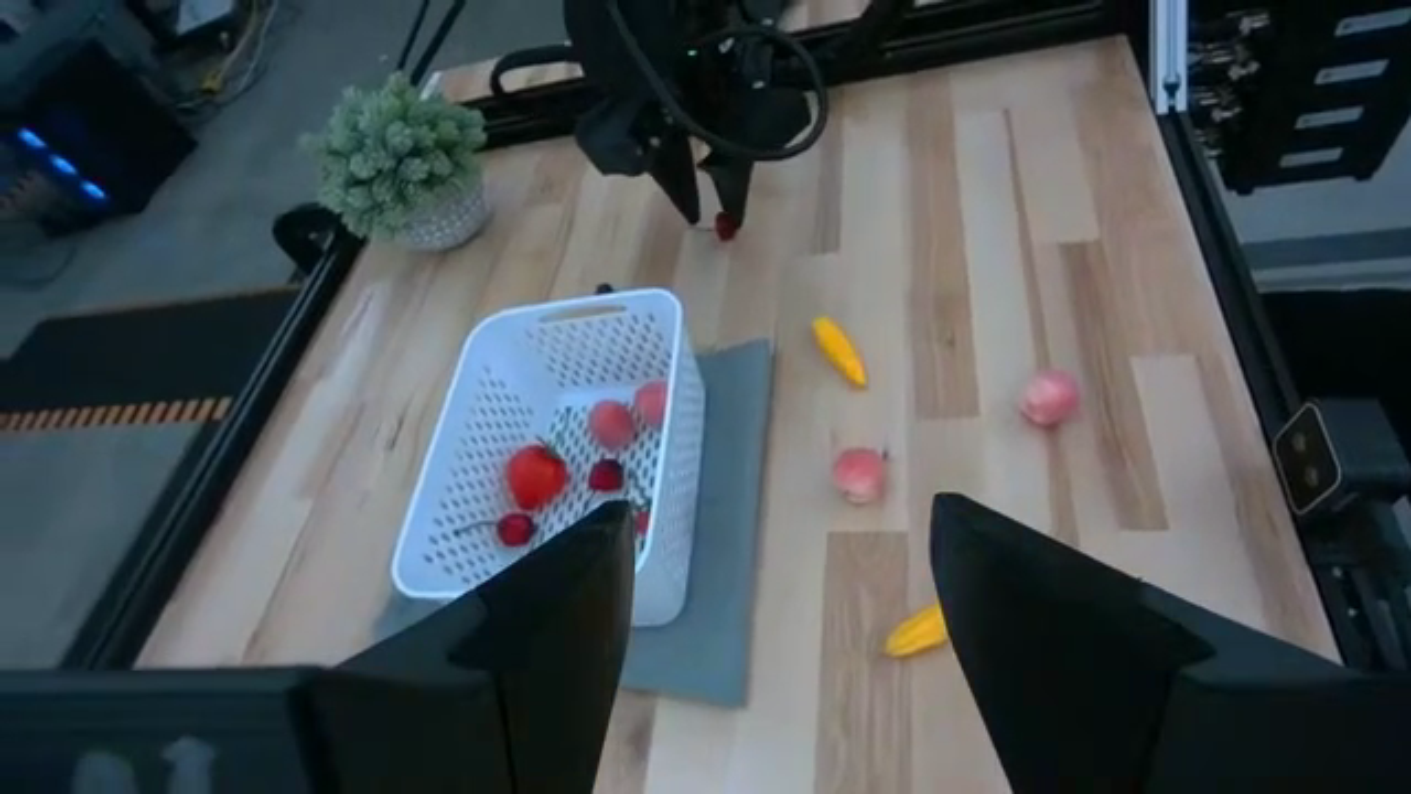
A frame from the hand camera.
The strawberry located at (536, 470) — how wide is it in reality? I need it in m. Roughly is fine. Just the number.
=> 0.04
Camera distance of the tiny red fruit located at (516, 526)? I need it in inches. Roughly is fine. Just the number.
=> 18
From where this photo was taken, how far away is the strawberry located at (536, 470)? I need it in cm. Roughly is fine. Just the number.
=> 46
